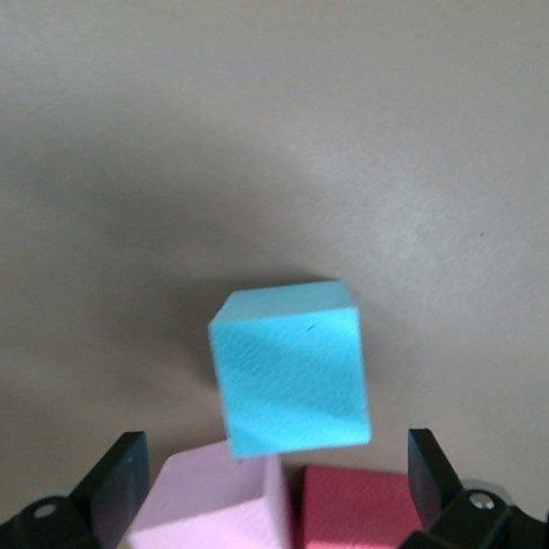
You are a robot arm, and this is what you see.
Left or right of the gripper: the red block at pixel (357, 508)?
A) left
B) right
B
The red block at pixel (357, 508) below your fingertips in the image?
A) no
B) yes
B
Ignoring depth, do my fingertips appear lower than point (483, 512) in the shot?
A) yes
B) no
B
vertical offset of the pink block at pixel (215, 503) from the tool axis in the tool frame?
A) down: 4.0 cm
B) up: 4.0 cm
A
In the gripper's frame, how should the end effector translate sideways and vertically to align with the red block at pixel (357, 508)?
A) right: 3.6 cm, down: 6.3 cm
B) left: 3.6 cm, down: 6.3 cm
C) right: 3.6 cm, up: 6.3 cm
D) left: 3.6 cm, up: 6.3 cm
A
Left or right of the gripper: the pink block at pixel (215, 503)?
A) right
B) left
B
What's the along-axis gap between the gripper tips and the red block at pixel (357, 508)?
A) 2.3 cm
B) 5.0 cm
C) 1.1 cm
B
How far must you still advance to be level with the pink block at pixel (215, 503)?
1.9 cm
